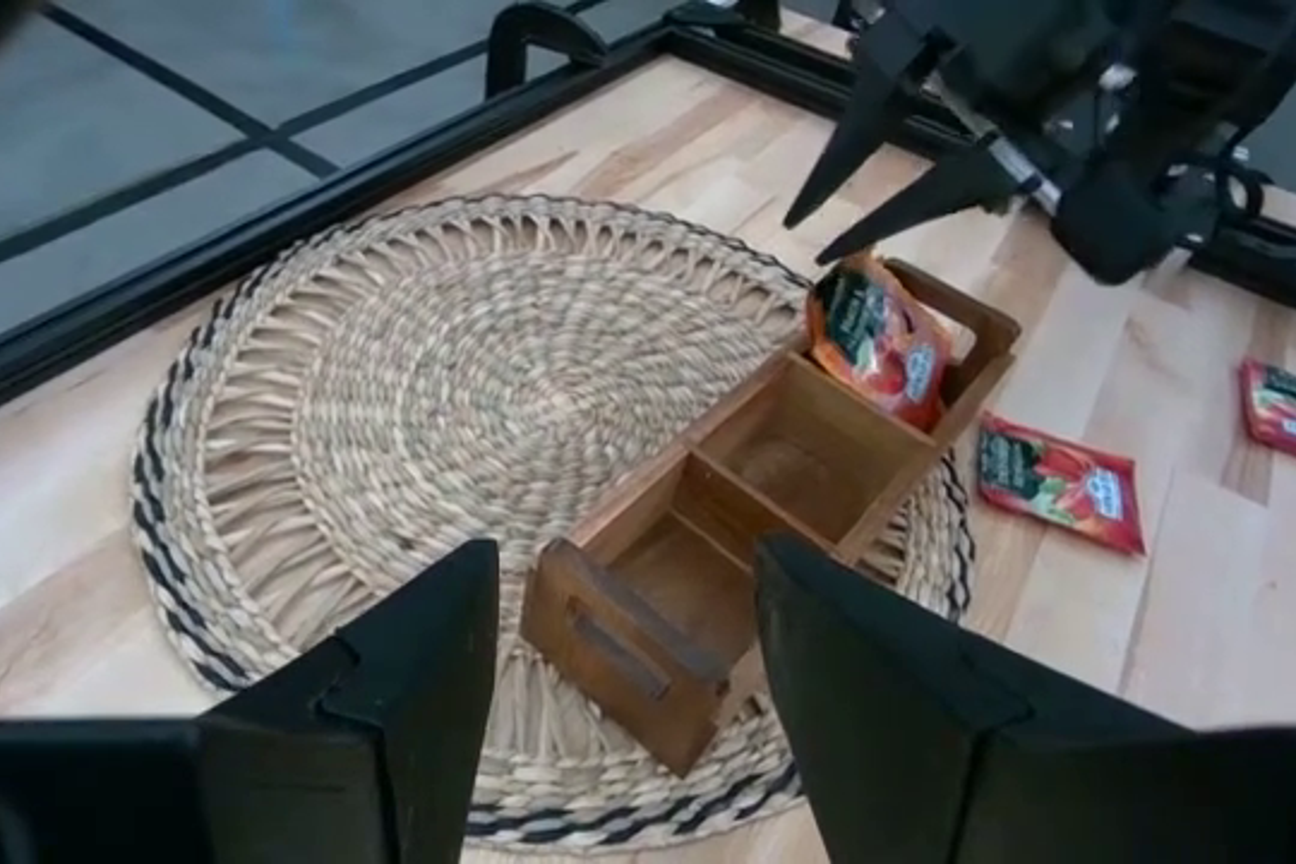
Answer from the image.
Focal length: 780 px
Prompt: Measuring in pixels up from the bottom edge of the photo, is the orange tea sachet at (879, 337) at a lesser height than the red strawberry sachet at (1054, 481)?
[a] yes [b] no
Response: [b]

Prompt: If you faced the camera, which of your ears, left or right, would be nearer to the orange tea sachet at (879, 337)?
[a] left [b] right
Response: [a]

